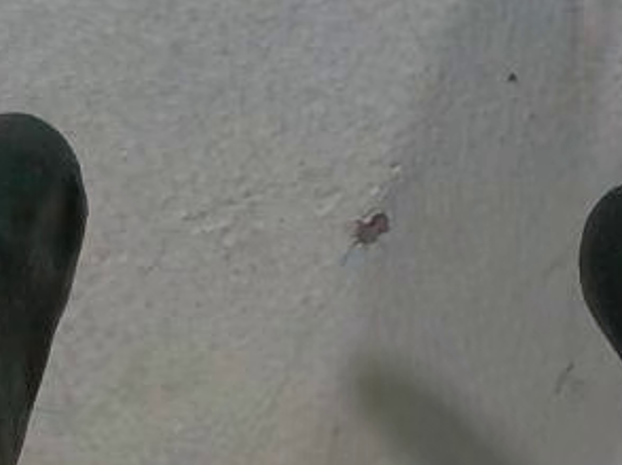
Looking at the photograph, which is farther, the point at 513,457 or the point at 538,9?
the point at 513,457

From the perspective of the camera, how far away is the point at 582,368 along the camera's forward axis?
0.235 meters

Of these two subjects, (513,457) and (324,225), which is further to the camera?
(513,457)

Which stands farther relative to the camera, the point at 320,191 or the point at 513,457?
the point at 513,457

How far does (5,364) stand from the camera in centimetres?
7.7

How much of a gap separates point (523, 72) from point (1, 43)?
0.348ft

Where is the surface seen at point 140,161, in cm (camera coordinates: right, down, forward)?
(-3.1, -1.3, 15.6)

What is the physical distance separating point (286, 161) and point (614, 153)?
83mm

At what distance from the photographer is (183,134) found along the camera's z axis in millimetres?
157

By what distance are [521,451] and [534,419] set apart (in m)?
0.011

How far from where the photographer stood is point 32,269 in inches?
3.26

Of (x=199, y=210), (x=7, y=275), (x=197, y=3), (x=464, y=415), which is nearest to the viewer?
(x=7, y=275)

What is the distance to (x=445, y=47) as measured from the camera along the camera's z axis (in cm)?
17.1

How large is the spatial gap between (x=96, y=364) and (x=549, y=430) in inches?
5.10

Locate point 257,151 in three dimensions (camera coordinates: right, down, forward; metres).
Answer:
(-0.011, -0.016, 0.166)

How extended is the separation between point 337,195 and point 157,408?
0.196ft

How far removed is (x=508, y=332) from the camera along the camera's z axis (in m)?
0.219

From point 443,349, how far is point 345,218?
0.050 meters

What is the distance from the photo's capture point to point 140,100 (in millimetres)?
150

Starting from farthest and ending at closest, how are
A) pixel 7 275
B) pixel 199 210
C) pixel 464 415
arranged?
pixel 464 415 → pixel 199 210 → pixel 7 275

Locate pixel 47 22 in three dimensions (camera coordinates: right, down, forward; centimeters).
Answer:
(-4.3, -3.4, 13.7)

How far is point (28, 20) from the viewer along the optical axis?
5.34 inches

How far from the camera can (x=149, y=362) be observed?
0.592 feet
